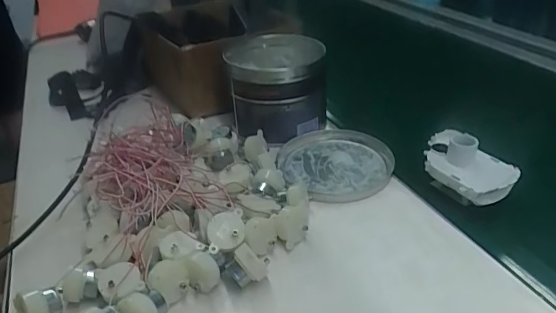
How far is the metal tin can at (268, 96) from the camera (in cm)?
60.3
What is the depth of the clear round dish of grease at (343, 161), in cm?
53.0
